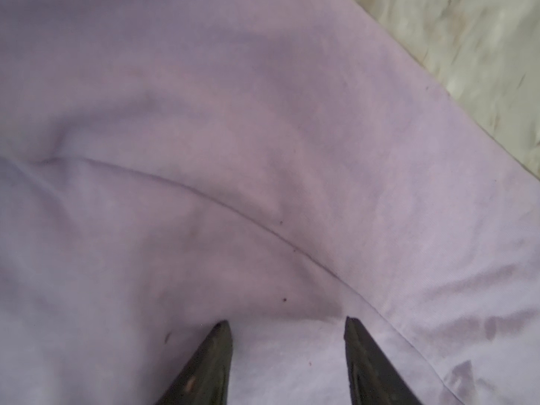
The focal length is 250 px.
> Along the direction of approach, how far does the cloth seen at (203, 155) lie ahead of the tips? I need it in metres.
0.025 m
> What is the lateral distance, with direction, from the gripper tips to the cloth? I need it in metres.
0.029 m to the left
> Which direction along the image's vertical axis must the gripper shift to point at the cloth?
Up
